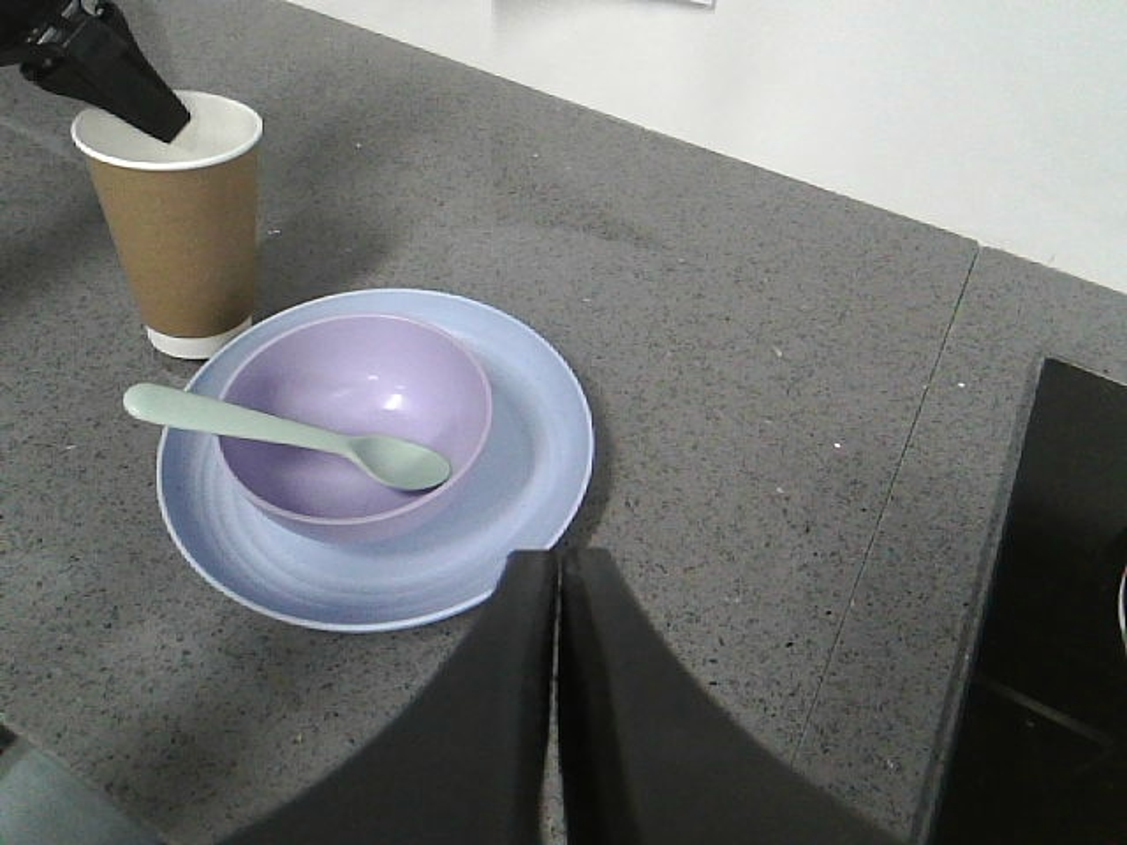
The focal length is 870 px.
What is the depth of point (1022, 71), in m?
0.55
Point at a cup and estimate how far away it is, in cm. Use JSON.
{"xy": [178, 201], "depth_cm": 43.2}
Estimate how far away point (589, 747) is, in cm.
7.8
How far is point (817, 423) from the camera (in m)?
0.51
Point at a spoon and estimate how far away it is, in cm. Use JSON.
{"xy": [397, 462], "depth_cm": 44.9}
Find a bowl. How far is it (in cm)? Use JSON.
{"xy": [349, 374], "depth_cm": 47.7}
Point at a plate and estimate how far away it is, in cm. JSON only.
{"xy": [412, 580], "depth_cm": 41.6}
